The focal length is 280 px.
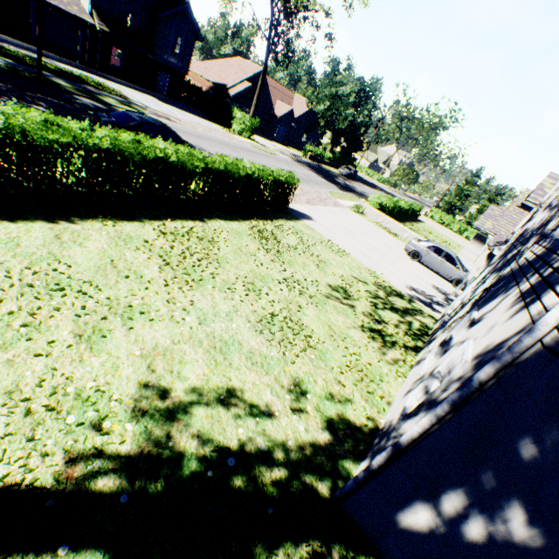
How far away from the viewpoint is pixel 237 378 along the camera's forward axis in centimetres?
516

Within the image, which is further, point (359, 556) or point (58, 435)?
point (359, 556)

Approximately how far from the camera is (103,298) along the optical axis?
536 centimetres

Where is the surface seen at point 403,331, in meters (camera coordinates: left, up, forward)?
(-4.22, -1.76, 9.48)

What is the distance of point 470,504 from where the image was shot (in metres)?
2.96

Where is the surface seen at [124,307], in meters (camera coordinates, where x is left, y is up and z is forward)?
(2.98, -0.55, 5.38)

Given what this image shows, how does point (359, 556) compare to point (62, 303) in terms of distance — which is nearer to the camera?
point (359, 556)

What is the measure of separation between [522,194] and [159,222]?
3146 cm

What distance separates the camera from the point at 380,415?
5930mm

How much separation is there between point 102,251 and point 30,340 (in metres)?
2.75

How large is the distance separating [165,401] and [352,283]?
8.42 metres

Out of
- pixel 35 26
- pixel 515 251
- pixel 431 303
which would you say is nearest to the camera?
pixel 515 251

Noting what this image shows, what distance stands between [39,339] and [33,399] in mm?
1022

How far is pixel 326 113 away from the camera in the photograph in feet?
146

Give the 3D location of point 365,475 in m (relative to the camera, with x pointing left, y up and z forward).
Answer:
(-1.15, -2.62, 3.73)

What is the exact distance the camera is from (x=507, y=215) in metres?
24.4

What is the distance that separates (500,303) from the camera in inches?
186

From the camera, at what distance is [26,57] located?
18.9 m

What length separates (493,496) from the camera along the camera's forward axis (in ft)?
9.27

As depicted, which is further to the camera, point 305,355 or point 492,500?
point 305,355

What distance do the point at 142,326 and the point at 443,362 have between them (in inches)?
220

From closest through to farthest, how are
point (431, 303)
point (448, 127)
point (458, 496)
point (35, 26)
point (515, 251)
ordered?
point (458, 496) < point (515, 251) < point (431, 303) < point (35, 26) < point (448, 127)

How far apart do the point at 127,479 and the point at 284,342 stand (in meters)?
3.83
